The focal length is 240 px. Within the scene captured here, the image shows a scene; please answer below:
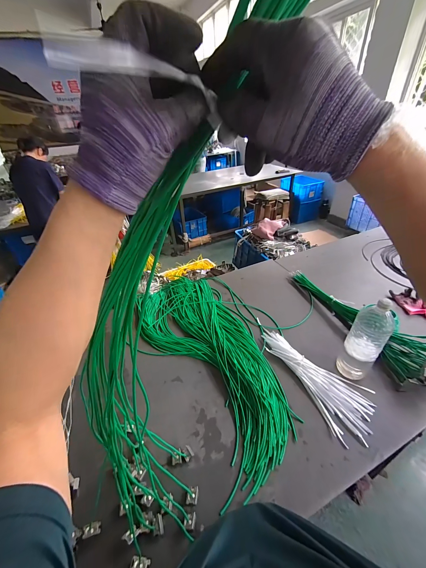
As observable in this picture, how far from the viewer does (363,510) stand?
3.489 ft

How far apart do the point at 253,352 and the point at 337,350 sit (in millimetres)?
310

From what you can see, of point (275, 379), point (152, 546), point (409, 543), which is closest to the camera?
point (152, 546)

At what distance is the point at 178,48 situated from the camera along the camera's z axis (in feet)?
0.55

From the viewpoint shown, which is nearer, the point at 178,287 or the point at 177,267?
the point at 178,287

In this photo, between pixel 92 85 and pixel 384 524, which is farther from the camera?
pixel 384 524

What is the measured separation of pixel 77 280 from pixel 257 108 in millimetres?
185

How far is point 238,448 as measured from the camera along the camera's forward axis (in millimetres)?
668

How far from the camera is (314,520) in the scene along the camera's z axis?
105.4 cm

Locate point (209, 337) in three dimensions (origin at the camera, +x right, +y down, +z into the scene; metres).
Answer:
(-0.015, 0.216, 0.957)

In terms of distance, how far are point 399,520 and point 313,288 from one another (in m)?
1.09

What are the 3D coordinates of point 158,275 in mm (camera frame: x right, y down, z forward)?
(-389, -57, 1675)

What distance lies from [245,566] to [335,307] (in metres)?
0.98

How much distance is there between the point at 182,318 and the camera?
1.08 meters

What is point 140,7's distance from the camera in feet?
0.48

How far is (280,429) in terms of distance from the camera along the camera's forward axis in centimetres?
68.4

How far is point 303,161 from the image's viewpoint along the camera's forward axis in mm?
162

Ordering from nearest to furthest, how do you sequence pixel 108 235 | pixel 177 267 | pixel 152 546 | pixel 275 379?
pixel 108 235, pixel 152 546, pixel 275 379, pixel 177 267

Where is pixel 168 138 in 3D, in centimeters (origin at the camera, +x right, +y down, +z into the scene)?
(-3.1, -10.2, 16.6)

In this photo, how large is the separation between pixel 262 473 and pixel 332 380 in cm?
37.4

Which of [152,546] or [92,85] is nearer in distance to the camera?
[92,85]

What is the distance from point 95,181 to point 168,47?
106 mm

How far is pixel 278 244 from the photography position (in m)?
1.63
